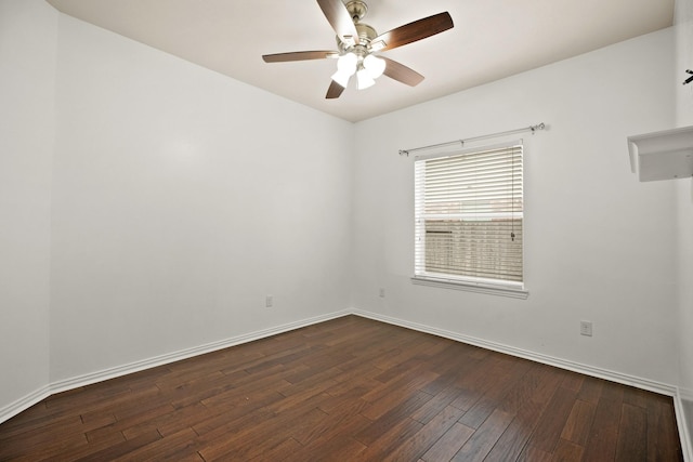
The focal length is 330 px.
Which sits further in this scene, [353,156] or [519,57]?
[353,156]

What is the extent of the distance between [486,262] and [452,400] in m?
1.58

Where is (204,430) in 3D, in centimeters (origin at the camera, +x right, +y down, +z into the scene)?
(-83, 116, 190)

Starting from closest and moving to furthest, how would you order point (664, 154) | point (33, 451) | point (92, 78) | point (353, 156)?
point (664, 154) → point (33, 451) → point (92, 78) → point (353, 156)

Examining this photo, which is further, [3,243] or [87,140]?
[87,140]

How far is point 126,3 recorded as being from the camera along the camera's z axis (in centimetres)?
219

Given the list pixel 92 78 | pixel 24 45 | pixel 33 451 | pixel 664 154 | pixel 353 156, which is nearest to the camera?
pixel 664 154

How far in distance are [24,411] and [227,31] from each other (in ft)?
9.56

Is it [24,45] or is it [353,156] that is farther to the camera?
[353,156]

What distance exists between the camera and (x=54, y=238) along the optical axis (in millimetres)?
2293

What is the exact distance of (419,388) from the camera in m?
2.41

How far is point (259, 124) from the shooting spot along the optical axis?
3.52 meters

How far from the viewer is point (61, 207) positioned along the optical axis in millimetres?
2316

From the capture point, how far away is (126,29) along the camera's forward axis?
2.49 meters

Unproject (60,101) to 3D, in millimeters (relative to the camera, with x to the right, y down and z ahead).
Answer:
(-2035, -923, 2311)

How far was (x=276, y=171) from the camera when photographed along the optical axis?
12.1ft

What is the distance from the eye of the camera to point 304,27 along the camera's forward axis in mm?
2377

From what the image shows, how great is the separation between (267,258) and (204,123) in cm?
149

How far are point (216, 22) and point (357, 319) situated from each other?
3.46 meters

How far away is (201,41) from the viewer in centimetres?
262

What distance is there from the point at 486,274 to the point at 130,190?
11.1ft

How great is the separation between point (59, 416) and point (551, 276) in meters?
3.79

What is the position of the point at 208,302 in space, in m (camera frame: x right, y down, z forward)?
(-1.32, 0.69, 3.12)
